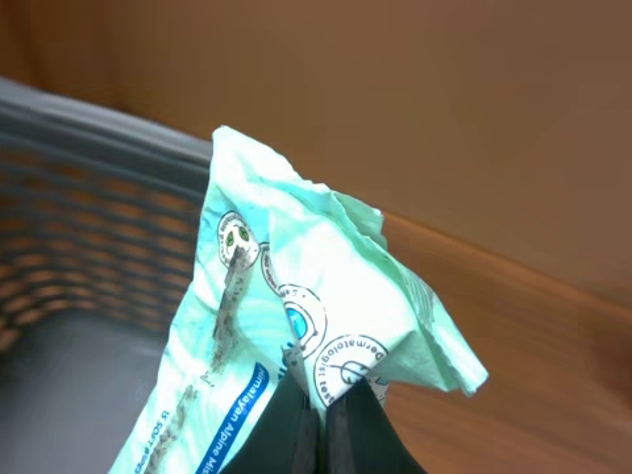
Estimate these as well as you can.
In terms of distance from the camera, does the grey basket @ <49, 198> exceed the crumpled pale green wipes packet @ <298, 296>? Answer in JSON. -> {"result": true}
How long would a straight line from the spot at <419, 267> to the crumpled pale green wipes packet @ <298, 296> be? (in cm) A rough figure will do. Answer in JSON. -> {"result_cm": 52}
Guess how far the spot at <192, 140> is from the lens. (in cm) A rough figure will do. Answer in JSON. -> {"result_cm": 27}
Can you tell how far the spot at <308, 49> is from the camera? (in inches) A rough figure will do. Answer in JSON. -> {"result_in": 19}
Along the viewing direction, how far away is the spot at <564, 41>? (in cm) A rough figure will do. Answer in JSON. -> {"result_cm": 38}
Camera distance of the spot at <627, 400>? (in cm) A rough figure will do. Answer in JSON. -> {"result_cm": 50}
